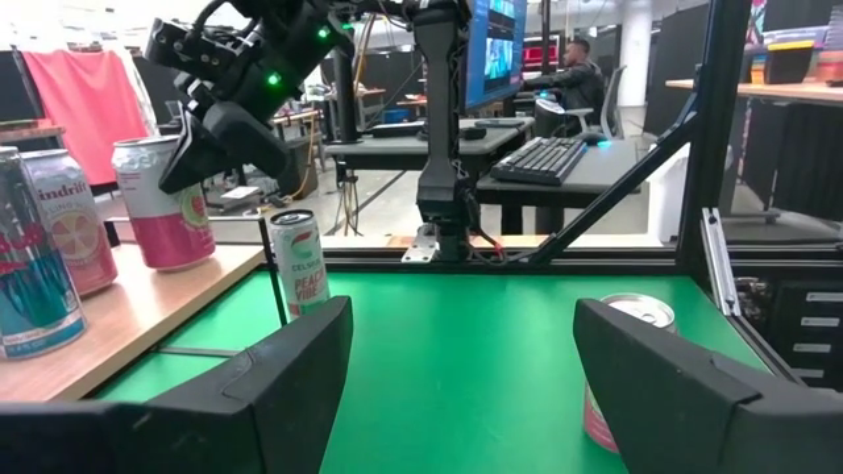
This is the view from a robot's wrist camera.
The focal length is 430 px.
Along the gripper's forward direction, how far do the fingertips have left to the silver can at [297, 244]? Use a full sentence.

The forward distance from the fingertips along the tool axis to the silver can at [297, 244] is 380mm.

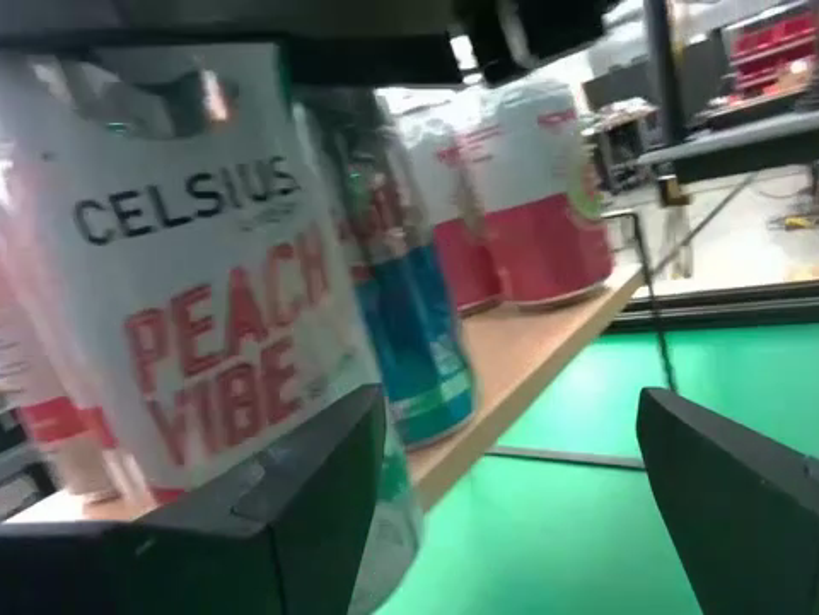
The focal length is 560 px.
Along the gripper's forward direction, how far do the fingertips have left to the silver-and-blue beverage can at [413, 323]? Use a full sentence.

The forward distance from the fingertips along the tool axis to the silver-and-blue beverage can at [413, 323] is 73mm.

